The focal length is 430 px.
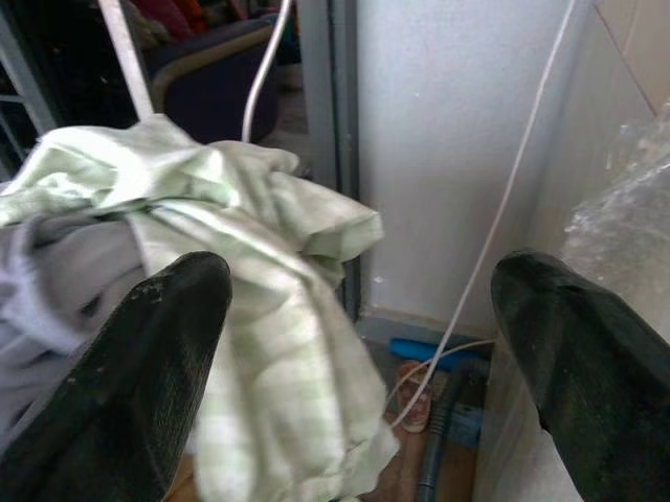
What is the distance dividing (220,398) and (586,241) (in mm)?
192

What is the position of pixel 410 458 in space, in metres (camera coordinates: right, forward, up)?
(0.142, 0.856, -0.426)

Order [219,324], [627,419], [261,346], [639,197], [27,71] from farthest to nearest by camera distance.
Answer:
[27,71], [261,346], [639,197], [219,324], [627,419]

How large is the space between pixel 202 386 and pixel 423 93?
0.71 m

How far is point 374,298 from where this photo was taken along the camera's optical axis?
100.0cm

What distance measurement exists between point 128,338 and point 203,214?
0.689 feet

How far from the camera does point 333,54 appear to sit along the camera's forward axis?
27.17 inches

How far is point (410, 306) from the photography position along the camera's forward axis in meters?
0.97

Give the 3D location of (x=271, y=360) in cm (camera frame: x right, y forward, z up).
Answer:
(-3.6, 22.5, -5.9)

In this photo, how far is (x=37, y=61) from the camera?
874 millimetres

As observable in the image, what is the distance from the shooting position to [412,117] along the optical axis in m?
0.75

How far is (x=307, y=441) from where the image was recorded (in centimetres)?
21.4

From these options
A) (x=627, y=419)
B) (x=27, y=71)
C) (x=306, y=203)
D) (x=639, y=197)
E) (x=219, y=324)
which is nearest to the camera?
(x=627, y=419)

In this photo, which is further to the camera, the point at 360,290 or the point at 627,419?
the point at 360,290

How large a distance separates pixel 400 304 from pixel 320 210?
0.70 m

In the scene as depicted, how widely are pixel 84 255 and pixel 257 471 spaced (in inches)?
5.93

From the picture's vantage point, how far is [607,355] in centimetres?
6.3

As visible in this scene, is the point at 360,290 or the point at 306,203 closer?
the point at 306,203

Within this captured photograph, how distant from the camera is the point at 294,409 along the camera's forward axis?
8.53 inches

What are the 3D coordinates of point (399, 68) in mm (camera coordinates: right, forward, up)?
(98, 709, 302)

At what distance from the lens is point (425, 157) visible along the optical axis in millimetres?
783

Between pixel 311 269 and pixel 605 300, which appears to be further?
pixel 311 269

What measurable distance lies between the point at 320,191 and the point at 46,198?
0.19m
